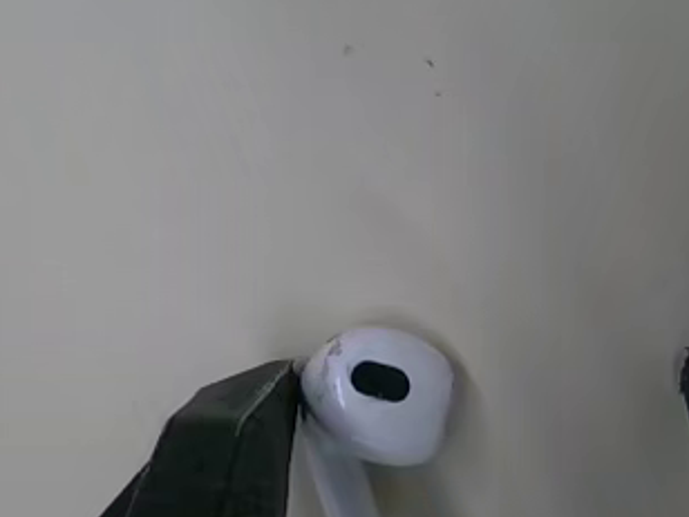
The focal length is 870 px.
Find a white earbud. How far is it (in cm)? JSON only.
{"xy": [376, 383], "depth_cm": 10.0}
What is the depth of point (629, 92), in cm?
9.7
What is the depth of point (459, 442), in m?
0.106
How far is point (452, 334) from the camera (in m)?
0.103
